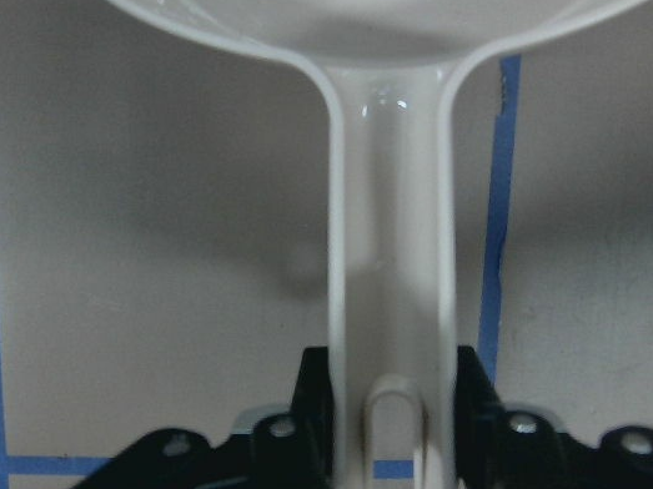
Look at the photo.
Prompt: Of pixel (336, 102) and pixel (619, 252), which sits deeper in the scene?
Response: Pixel (619, 252)

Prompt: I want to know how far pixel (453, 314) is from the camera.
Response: 14.2 centimeters

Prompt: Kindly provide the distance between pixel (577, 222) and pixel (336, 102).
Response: 20.0 centimeters

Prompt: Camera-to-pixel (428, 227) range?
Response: 14.9 centimeters

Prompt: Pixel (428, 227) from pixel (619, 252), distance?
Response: 19.9 centimeters

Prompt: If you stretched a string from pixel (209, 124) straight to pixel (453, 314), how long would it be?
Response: 18.6 centimeters

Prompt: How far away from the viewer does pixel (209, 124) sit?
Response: 28.7 centimeters

